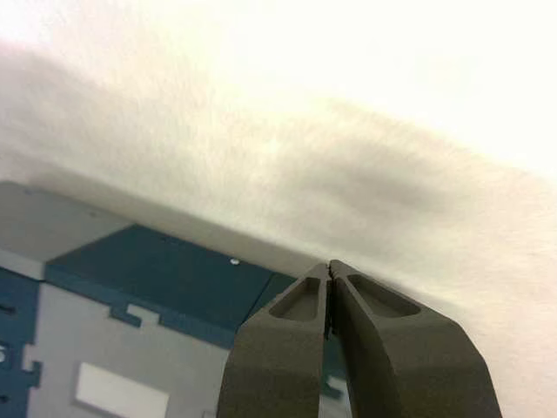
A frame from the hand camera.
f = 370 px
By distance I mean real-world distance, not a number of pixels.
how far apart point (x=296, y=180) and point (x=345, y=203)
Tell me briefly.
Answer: That's roughly 36 millimeters.
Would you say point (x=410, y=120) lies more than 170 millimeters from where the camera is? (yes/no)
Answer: yes
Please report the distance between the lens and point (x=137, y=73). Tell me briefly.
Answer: It's about 262 millimeters away.
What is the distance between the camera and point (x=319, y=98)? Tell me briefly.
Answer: The depth is 238 millimeters.
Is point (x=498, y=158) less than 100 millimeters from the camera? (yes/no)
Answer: no
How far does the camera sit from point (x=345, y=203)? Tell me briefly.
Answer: The camera is 244 millimeters from point (x=345, y=203).
